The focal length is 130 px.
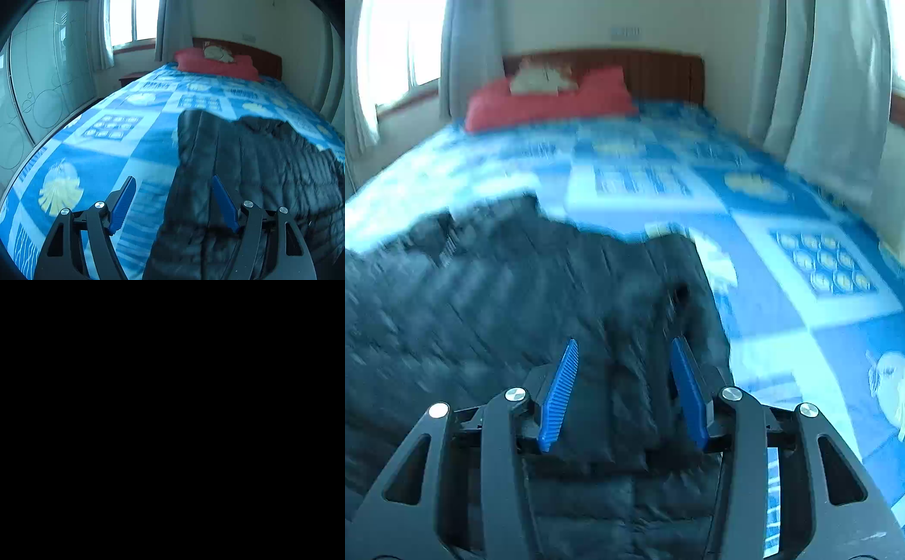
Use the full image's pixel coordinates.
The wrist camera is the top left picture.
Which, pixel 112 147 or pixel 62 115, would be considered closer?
pixel 112 147

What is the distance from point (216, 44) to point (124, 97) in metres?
1.17

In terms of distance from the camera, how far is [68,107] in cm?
141.6

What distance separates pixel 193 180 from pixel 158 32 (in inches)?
66.05

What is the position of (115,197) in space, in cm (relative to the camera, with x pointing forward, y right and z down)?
(8.0, -4.1, 3.7)

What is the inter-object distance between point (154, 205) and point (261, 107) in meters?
0.57

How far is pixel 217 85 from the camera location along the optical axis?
69.6 centimetres

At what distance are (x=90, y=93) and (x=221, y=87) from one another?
2121 mm

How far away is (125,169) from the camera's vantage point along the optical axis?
0.752ft

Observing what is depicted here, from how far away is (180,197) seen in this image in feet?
0.54

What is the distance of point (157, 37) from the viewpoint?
3.854 ft

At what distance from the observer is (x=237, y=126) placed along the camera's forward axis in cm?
30.2

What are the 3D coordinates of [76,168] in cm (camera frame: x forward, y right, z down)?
(22.3, -21.1, 5.0)

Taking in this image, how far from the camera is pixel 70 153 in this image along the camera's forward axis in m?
0.26

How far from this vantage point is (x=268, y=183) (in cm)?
17.9

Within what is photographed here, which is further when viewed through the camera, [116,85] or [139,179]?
[116,85]

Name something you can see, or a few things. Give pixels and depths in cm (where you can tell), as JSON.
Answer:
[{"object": "blue patterned bedspread", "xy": [90, 163], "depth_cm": 23.6}, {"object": "red pillow", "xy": [215, 63], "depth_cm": 100.7}, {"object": "wooden headboard", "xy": [265, 58], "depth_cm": 105.7}, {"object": "bright window", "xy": [134, 19]}, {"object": "dark quilted jacket", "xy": [259, 163], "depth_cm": 21.3}, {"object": "bed", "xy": [121, 150], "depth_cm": 26.8}]

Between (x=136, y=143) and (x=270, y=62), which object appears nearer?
(x=136, y=143)
